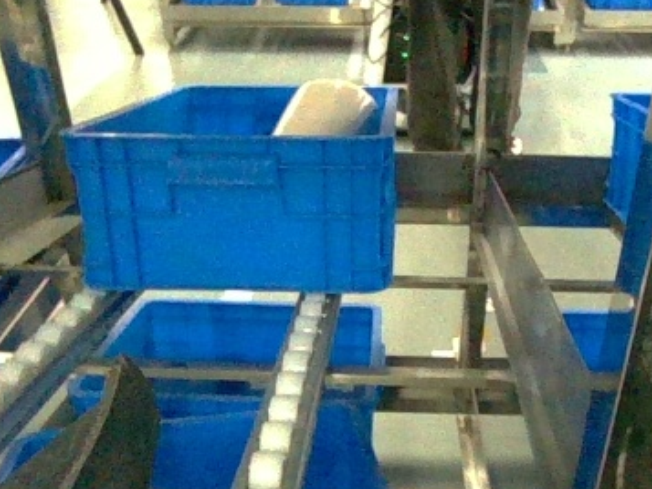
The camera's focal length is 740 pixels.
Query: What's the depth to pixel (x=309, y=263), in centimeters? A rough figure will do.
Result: 74
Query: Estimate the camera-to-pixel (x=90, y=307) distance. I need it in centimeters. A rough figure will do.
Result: 76
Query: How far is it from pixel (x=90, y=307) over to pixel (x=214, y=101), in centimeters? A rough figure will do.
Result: 42
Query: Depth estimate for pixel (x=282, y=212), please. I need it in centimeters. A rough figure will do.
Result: 72
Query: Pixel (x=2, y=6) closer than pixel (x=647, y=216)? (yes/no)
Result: no
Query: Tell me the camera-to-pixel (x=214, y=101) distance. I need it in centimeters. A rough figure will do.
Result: 108
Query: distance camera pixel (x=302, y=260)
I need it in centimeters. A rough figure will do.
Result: 74
